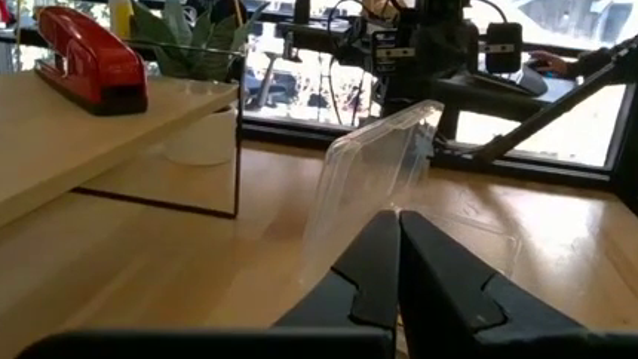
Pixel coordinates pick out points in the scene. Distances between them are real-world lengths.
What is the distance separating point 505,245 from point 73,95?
44.8 cm

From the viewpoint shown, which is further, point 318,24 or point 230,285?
point 318,24

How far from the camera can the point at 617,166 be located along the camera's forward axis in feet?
2.35

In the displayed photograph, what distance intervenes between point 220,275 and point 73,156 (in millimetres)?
196

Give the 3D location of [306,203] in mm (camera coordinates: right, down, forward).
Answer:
(-14, 30, 601)

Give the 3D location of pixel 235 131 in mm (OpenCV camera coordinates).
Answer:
(-119, -70, 700)

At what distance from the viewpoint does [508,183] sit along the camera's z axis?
728 mm

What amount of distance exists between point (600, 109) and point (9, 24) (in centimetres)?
270.6

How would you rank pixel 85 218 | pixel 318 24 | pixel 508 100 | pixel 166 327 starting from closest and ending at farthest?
pixel 166 327 < pixel 85 218 < pixel 508 100 < pixel 318 24

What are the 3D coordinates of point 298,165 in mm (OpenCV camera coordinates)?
(-29, -22, 726)

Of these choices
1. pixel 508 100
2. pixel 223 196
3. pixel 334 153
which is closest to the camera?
pixel 334 153

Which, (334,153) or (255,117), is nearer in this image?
(334,153)

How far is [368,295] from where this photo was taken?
67 mm

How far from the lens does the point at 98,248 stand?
18.49 inches

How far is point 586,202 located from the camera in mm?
672

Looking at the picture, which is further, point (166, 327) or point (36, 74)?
point (36, 74)

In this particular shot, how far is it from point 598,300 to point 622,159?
0.36m

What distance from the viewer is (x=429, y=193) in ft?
2.17

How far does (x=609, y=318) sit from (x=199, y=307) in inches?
14.07

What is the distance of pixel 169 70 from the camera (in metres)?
0.65

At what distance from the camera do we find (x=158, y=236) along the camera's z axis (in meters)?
0.50

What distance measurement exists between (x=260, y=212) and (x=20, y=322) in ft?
0.83

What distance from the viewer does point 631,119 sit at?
69.2 centimetres
